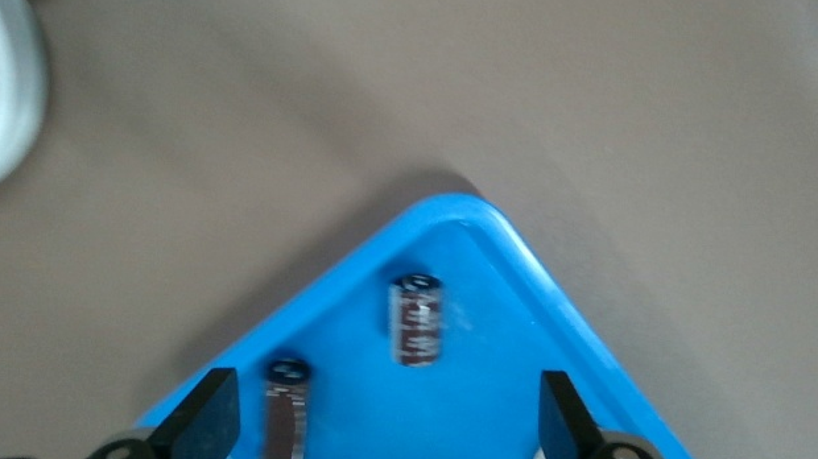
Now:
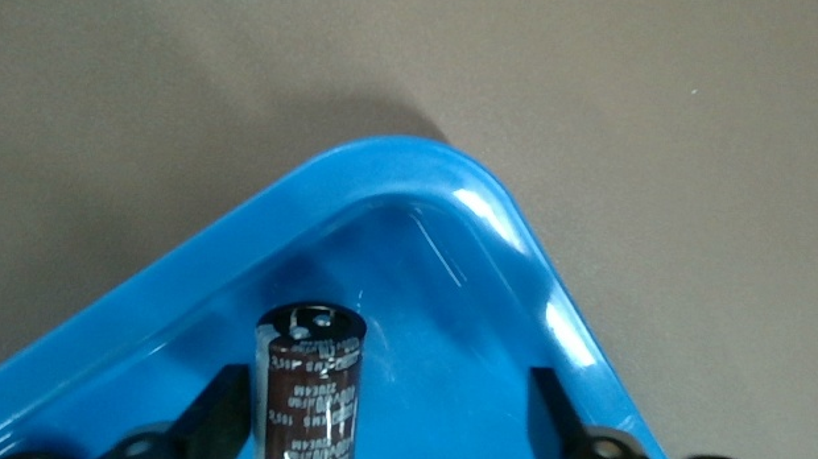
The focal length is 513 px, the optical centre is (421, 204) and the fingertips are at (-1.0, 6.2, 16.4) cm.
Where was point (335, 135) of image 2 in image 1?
[420, 192]
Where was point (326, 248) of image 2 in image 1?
[420, 247]
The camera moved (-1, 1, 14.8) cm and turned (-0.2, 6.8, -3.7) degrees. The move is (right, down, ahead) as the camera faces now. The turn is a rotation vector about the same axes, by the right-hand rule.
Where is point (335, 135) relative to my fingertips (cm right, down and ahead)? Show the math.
In image 1: (420, 192)
Lens distortion: small
Without the rotation = (420, 192) rotated by (0.2, -6.8, 3.7) degrees = (360, 188)
Disparity in y = 188 - 135 = 53 px
Pixels from centre = 188 - 204 = -16 px
Depth = (focal length * move down - pixels from centre * move ahead) / disparity = (513 * 1 - (-16) * 14.8) / 53 = (513 - (-236.8)) / 53 = 749.8 / 53 = 14.1 cm
Right of the camera = (x - centre x) * depth / focal length = (335 - 421) * 14.1 / 513 = -2.4 cm
Down from the camera = (y - centre y) * depth / focal length = (135 - 204) * 14.1 / 513 = -1.9 cm
Offset = (right, down, depth) - fingertips = (-2.4, -1.9, 14.1) - (-1.0, 6.2, 16.4) = (-1.4, -8.1, -2.3) cm
Would the fingertips close on that exact spot? no
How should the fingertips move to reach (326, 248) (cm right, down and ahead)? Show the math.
In image 1: (420, 247)
Lens distortion: small
Without the rotation = (420, 247) rotated by (0.2, -6.8, 3.7) degrees = (356, 243)
Disparity in x = 356 - 326 = 30 px
Pixels from centre = 356 - 421 = -65 px
Depth = (focal length * move right - pixels from centre * move ahead) / disparity = (513 * (-1) - (-65) * 14.8) / 30 = (-513 - (-962)) / 30 = 449 / 30 = 15.0 cm
Right of the camera = (x - centre x) * depth / focal length = (326 - 421) * 15.0 / 513 = -2.8 cm
Down from the camera = (y - centre y) * depth / focal length = (248 - 204) * 15.0 / 513 = 1.3 cm
Offset = (right, down, depth) - fingertips = (-2.8, 1.3, 15.0) - (-1.0, 6.2, 16.4) = (-1.8, -4.9, -1.4) cm
Would the fingertips close on that exact spot? no
